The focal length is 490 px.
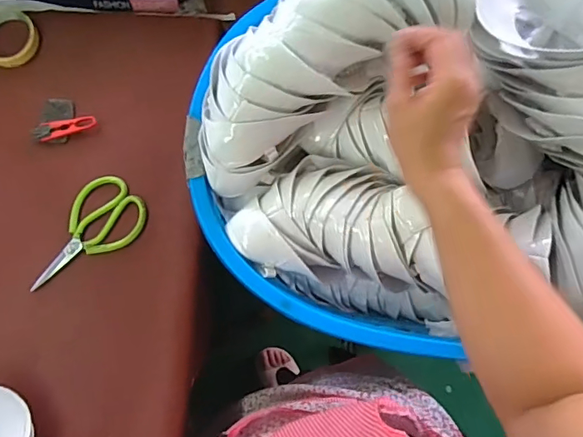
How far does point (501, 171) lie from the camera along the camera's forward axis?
0.68 metres

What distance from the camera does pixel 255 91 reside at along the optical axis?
0.52 metres

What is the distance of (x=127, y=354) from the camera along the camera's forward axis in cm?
63.7

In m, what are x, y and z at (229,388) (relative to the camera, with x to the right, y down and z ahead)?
(-0.163, 0.429, 1.216)

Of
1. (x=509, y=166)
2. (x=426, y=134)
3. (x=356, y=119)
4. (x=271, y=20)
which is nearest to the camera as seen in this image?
(x=426, y=134)

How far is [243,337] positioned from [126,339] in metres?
0.63

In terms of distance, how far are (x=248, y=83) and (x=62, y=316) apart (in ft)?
1.31

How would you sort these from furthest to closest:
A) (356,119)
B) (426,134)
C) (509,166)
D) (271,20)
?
1. (509,166)
2. (356,119)
3. (271,20)
4. (426,134)

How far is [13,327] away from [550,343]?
611mm

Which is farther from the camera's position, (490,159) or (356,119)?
(490,159)

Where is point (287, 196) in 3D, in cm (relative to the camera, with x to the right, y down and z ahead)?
(-0.8, -2.6, 57.6)

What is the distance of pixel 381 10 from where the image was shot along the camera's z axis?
1.739 feet

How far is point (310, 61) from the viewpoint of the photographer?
521 mm

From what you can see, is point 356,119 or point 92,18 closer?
point 356,119

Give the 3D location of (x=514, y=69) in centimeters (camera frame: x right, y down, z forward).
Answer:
(24.3, -16.6, 57.8)

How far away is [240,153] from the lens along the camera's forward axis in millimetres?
558

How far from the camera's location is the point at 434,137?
0.43m

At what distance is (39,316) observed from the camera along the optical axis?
0.62 m

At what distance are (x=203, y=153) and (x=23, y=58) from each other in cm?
34.6

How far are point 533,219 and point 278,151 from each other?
0.970 ft

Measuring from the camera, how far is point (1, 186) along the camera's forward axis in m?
0.65

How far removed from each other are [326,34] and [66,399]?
21.79 inches
